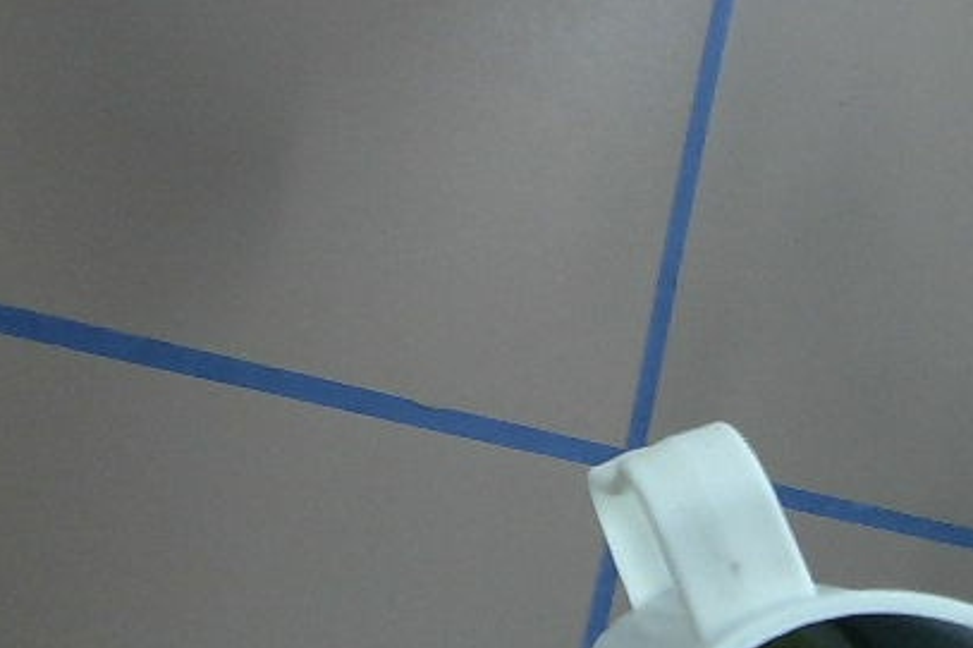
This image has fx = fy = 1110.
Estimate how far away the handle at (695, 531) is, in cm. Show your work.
Actual size ≈ 3.1 cm
Edges: (657, 442), (735, 622)
Apparent size = √((735 − 657)² + (622 − 442)²) = 196 px
Distance from the camera = focal length × actual size ÷ apparent size = 1110 × 3.1 ÷ 196 = 17.6 cm
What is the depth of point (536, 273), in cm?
46.0
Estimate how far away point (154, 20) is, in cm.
40.5
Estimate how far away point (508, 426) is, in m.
0.452
